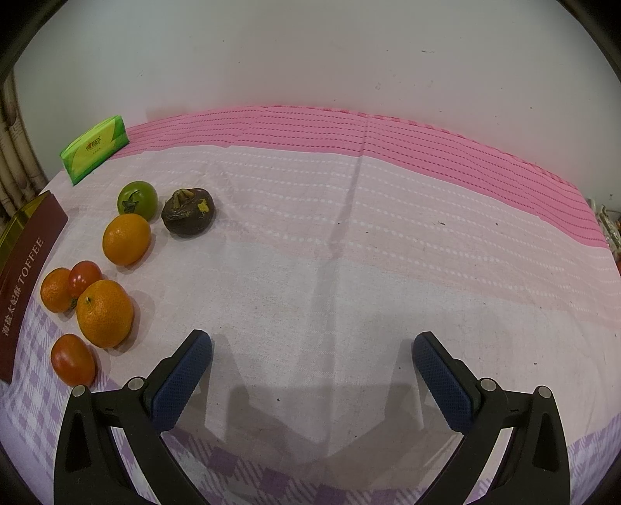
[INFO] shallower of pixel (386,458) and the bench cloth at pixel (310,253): pixel (386,458)
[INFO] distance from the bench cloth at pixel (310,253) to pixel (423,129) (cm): 27.8
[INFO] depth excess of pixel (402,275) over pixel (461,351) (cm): 3.0
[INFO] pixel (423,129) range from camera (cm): 27.6
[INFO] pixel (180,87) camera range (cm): 30.3
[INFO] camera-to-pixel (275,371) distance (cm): 10.4
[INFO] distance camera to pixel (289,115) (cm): 29.0
